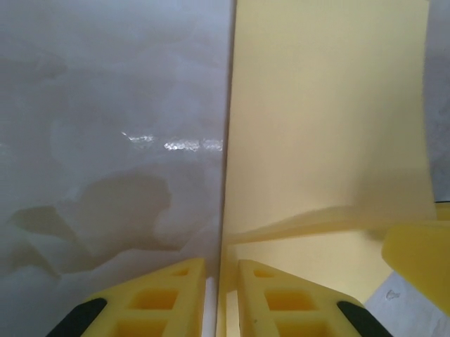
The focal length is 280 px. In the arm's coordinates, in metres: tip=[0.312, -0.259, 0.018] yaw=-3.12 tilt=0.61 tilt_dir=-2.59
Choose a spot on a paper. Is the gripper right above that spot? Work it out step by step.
Paper: at (324, 126)
Spot straight below the gripper: (216, 265)
Offset right in the image: about 0.049 m
Offset up in the image: about 0.049 m
Image right, in the arm's axes = (cos(yaw), sin(yaw)) = (cos(-3.12), sin(-3.12)) = (-1.000, -0.022)
Image up, in the arm's axes = (-sin(yaw), cos(yaw)) = (0.022, -1.000)
Move = offset right * image right + offset up * image up = 0.049 * (-1.000, -0.022) + 0.049 * (0.022, -1.000) = (-0.048, -0.050) m
Goal = tip + move = (0.312, -0.259) + (-0.048, -0.050) = (0.264, -0.309) m
Distance to move = sqrt((-0.048)^2 + (-0.050)^2) = 0.069 m
Lined up (within 0.02 m)? 0.069 >= 0.02, so no
